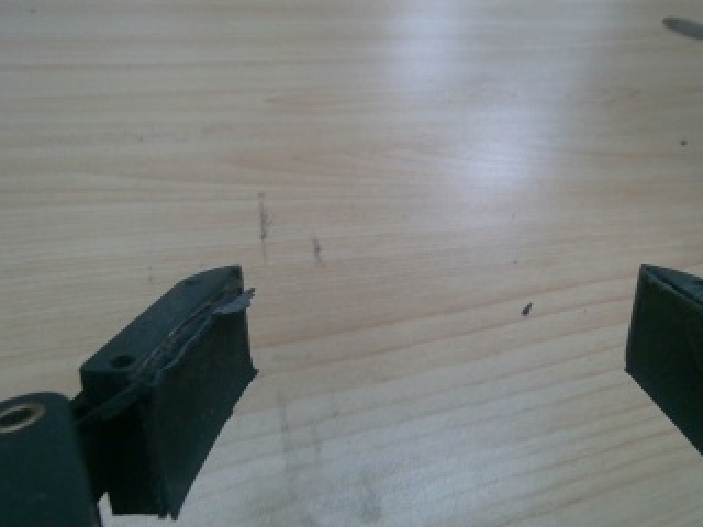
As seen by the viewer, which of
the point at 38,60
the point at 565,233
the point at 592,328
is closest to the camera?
the point at 592,328

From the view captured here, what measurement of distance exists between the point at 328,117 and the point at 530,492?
0.210 metres

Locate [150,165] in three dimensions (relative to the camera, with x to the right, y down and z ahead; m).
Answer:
(-0.094, -0.046, 0.232)

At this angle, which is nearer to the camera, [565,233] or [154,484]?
[154,484]

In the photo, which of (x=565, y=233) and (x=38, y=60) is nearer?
(x=565, y=233)

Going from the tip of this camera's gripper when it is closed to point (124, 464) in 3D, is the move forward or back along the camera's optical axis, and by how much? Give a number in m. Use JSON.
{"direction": "back", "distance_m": 0.045}

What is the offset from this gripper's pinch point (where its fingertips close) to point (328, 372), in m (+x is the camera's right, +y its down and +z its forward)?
(-0.026, 0.030, 0.052)

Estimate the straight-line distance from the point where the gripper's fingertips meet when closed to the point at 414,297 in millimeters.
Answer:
75

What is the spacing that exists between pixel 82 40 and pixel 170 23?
0.057m

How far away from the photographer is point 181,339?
76mm

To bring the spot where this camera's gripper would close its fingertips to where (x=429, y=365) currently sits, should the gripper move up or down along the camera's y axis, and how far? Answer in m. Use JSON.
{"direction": "down", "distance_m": 0.029}

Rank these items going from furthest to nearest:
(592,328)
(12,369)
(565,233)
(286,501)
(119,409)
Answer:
(565,233) > (592,328) > (12,369) > (286,501) > (119,409)

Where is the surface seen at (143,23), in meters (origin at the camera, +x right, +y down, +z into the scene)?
(-0.139, -0.162, 0.331)

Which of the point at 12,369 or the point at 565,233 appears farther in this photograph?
the point at 565,233

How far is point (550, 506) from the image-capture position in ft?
0.450

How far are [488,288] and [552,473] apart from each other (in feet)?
0.243

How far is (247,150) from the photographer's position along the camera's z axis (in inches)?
9.61

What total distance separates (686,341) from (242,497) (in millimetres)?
119

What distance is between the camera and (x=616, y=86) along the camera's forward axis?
0.320 metres

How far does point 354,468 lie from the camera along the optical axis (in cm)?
14.3

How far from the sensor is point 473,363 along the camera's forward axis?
0.169 meters

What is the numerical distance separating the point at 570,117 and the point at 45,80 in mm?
305

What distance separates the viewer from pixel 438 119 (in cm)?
27.6

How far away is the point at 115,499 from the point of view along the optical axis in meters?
0.069

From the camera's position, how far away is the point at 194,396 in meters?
0.077

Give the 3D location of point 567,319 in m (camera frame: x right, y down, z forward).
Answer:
(0.086, 0.022, 0.184)

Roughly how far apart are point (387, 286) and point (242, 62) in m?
0.196
